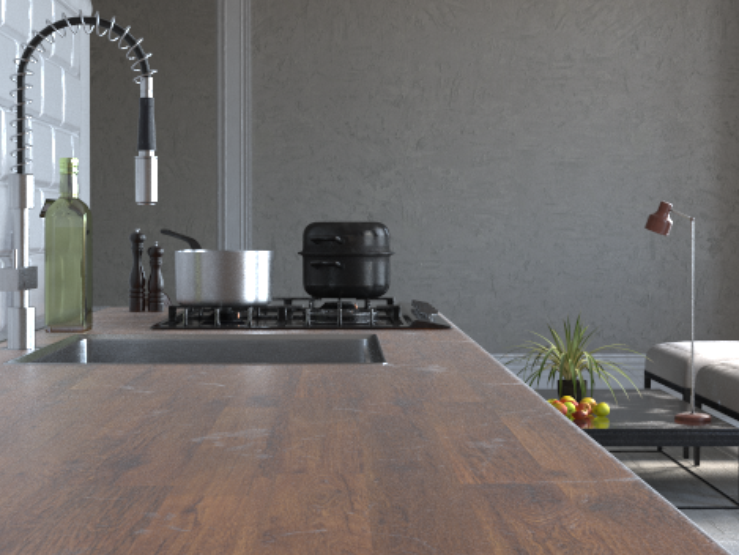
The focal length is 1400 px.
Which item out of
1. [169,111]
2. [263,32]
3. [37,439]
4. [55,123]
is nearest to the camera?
[37,439]

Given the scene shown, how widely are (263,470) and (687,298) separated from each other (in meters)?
7.60

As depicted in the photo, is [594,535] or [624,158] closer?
[594,535]

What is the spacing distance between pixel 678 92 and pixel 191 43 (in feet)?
13.0

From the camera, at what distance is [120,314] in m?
2.70

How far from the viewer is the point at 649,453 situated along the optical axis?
6420 mm

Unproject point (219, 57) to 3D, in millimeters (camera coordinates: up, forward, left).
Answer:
(1296, 8163, 883)

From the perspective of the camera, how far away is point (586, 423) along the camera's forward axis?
5281mm

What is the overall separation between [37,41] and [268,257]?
657 millimetres

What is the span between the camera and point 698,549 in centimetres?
72

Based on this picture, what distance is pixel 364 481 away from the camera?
907 mm

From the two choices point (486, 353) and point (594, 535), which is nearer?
point (594, 535)

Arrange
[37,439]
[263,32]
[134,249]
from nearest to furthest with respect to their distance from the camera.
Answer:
[37,439], [134,249], [263,32]

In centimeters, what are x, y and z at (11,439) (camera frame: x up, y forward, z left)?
(-13, 109, 28)

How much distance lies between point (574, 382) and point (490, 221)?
9.29ft

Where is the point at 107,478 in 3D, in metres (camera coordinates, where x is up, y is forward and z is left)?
(-0.13, 0.92, 0.17)

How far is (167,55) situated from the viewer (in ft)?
34.5

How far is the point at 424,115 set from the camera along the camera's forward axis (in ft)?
27.0

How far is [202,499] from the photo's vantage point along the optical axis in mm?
848

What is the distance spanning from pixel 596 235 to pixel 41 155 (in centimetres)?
612

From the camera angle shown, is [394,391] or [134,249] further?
[134,249]

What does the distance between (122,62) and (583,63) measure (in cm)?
389

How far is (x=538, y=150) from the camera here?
8.24 metres
